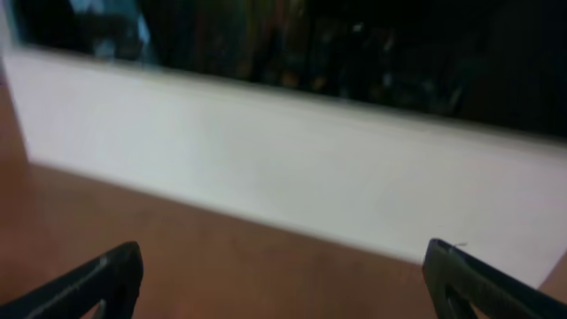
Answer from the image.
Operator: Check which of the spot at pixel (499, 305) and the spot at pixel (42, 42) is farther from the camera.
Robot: spot at pixel (42, 42)
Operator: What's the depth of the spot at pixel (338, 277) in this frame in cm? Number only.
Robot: 71.3
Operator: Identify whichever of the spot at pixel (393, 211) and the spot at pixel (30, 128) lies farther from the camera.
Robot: spot at pixel (30, 128)
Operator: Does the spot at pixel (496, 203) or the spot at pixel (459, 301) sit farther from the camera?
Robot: spot at pixel (496, 203)
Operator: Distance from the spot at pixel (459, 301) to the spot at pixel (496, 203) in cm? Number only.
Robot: 75.4
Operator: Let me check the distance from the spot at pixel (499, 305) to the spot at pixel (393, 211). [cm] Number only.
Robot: 73.8
